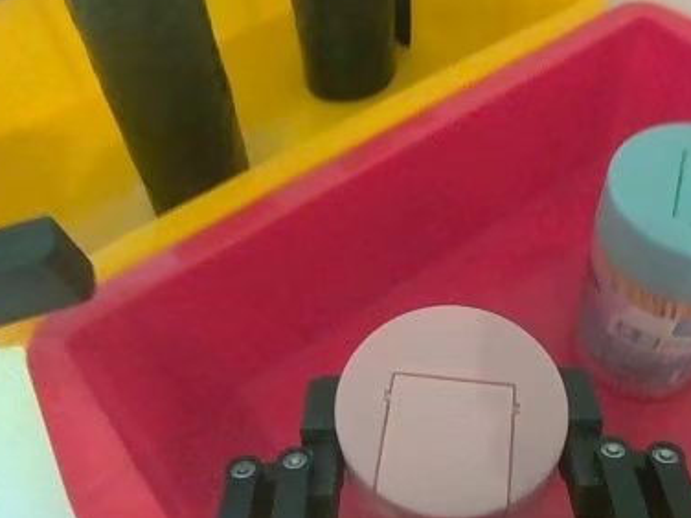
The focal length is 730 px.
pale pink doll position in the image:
not in this picture
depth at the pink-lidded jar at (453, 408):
15.1 cm
